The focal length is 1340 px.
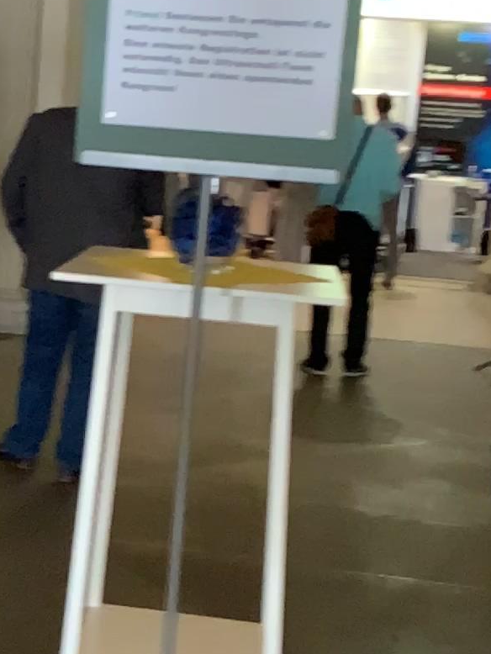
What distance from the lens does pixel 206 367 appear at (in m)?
2.51

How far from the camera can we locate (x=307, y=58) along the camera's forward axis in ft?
7.79

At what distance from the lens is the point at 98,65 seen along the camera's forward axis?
2404 millimetres

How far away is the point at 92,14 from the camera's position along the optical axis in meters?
2.39

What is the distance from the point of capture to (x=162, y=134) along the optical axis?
2.41 metres

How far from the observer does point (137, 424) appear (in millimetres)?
2546

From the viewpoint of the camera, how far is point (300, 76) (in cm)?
238
